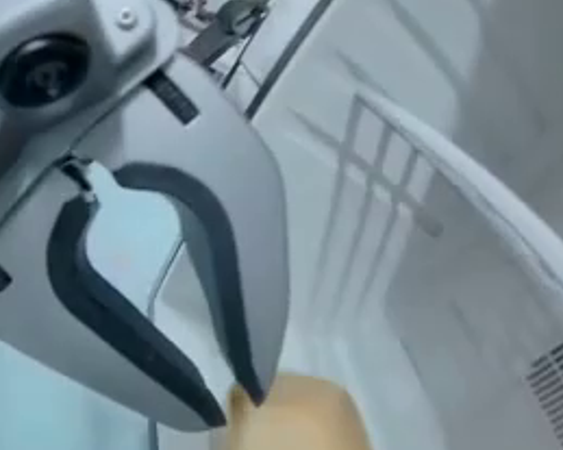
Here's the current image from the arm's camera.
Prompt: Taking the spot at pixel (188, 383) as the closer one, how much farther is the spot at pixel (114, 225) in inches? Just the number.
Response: 9.2

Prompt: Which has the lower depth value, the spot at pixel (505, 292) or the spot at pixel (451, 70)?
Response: spot at pixel (451, 70)

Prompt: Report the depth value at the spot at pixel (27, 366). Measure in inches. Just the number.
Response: 7.5

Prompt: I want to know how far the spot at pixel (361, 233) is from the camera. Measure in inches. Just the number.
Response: 10.3

